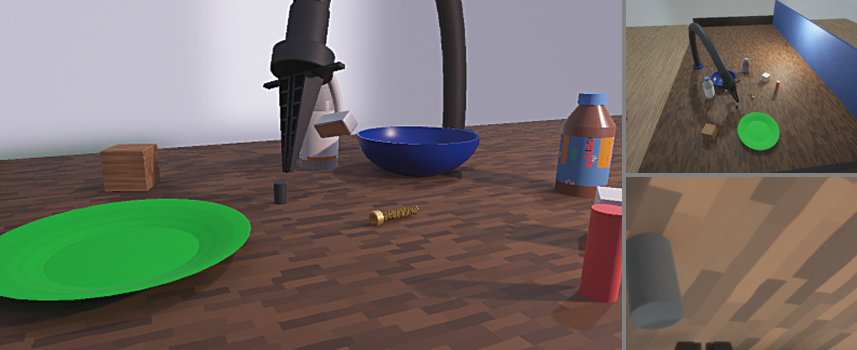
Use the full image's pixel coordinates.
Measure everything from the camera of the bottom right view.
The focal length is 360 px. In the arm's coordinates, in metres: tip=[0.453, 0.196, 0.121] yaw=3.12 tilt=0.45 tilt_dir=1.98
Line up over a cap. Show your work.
Cap: at (652, 282)
Where the gripper would land: (679, 237)
Error right in the picture ≈ -0.010 m
Error up in the picture ≈ 0.005 m (measured parallel to the ground, though from here the point appears below the landing spot)
Picture right, in the arm's axes = (cos(yaw), sin(yaw)) = (cos(3.12), sin(3.12)) = (-1.000, 0.022)
Picture up, in the arm's axes = (-sin(yaw), cos(yaw)) = (-0.022, -1.000)
Move = error right × picture right + error up × picture up = -0.010 × (-1.000, 0.022) + 0.005 × (-0.022, -1.000) = (0.010, -0.005) m
Goal = tip + move = (0.453, 0.196) + (0.010, -0.005) = (0.463, 0.191) m
Length of the move = √(0.010² + (-0.005)²) = 0.011 m
Lined up to begin with (within 0.02 m)? 0.011 < 0.02, so yes
